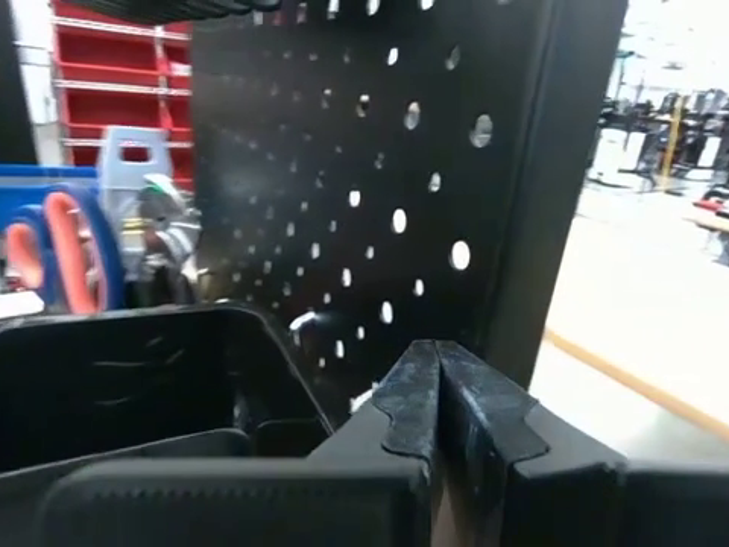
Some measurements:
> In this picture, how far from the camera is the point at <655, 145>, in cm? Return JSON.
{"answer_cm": 390.1}
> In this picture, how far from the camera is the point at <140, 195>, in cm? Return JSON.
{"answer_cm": 31.0}
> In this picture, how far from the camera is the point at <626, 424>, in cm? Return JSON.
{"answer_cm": 56.2}
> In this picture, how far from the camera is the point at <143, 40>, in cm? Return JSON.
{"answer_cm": 300.8}
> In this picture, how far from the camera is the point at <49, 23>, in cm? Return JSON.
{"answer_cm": 279.3}
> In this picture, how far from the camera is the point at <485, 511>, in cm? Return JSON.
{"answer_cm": 6.8}
